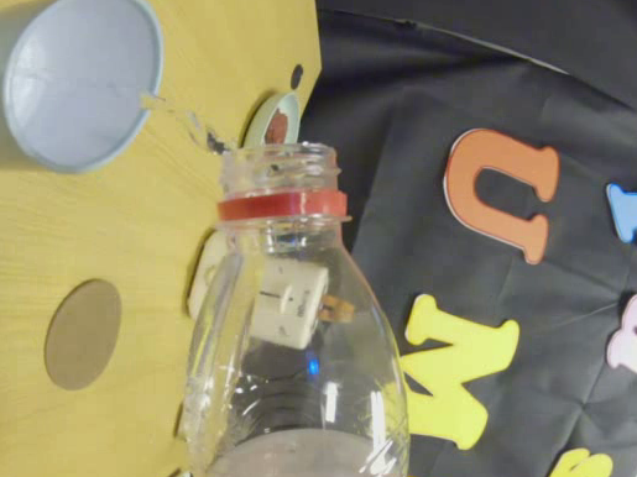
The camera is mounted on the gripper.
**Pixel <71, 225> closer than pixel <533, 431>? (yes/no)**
yes

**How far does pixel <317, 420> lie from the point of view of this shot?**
approximately 81 mm

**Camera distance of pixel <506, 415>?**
approximately 775 mm

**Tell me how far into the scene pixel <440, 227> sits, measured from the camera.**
approximately 817 mm

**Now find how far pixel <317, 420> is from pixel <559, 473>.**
approximately 1144 mm

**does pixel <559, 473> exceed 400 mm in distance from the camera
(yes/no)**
yes

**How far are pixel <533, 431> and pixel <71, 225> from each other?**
approximately 1025 mm

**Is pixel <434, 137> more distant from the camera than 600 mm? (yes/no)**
yes

